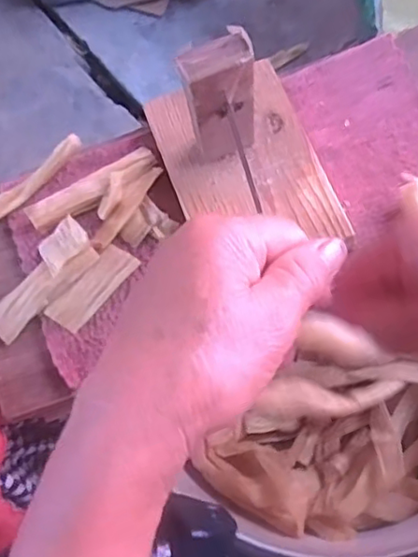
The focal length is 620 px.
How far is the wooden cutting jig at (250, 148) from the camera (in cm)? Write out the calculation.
Endpoints: (240, 27), (349, 246)
Physical span ≈ 13.5 cm
Span in the image = sqrt((349 - 240)^2 + (246 - 27)^2) = 245 px
Distance = focal length * physical span / span in the image = 620 * 13.5 / 245 = 34.2 cm
